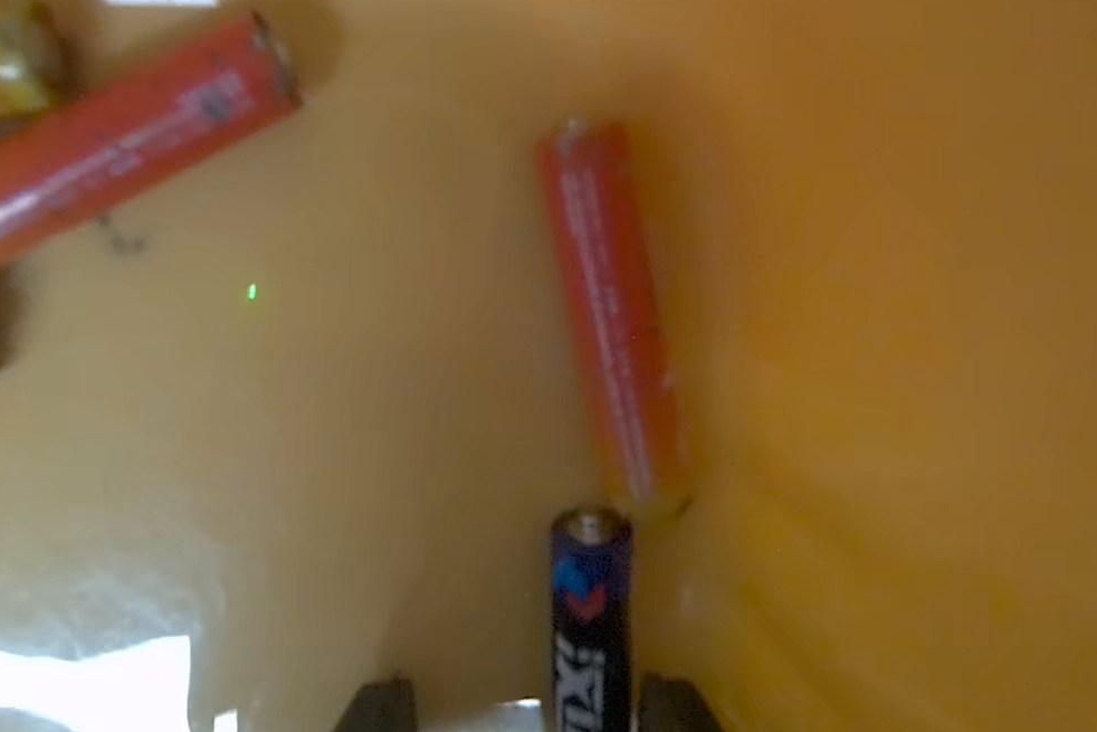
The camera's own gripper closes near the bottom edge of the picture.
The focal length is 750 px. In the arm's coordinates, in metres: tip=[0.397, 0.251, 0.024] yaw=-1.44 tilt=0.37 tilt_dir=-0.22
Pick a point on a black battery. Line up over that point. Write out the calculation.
Black battery: at (591, 692)
Where the gripper would land: (523, 701)
Error right in the image ≈ 0.007 m
Error up in the image ≈ 0.008 m
Image right, in the arm's axes = (cos(yaw), sin(yaw)) = (cos(-1.44), sin(-1.44)) = (0.130, -0.991)
Image up, in the arm's axes = (-sin(yaw), cos(yaw)) = (0.991, 0.130)
Move = error right * image right + error up * image up = 0.007 * (0.130, -0.991) + 0.008 * (0.991, 0.130) = (0.009, -0.006) m
New position = tip + move = (0.397, 0.251) + (0.009, -0.006) = (0.406, 0.245) m
Distance to move = sqrt(0.009^2 + (-0.006)^2) = 0.011 m
Lined up before the move (within 0.02 m)? 0.011 < 0.02, so yes
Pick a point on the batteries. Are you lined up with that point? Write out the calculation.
Batteries: at (77, 161)
Where the gripper would land: (523, 701)
Error right in the image ≈ -0.046 m
Error up in the image ≈ 0.066 m
Image right, in the arm's axes = (cos(yaw), sin(yaw)) = (cos(-1.44), sin(-1.44)) = (0.130, -0.991)
Image up, in the arm's axes = (-sin(yaw), cos(yaw)) = (0.991, 0.130)
Move = error right * image right + error up * image up = -0.046 * (0.130, -0.991) + 0.066 * (0.991, 0.130) = (0.059, 0.054) m
New position = tip + move = (0.397, 0.251) + (0.059, 0.054) = (0.456, 0.305) m
Distance to move = sqrt(0.059^2 + 0.054^2) = 0.080 m
Lined up (within 0.02 m)? 0.080 >= 0.02, so no
